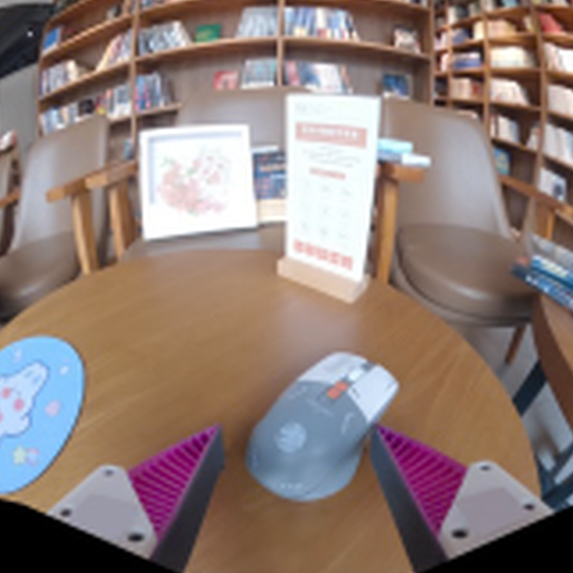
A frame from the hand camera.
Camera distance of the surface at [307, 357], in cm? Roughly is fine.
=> Roughly 27 centimetres
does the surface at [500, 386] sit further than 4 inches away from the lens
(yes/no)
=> Yes
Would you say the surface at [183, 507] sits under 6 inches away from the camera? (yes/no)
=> Yes
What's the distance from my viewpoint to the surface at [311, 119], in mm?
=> Roughly 284 millimetres
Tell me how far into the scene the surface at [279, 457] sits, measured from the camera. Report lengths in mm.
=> Roughly 157 millimetres
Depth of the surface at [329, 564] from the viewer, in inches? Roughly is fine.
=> Roughly 5 inches
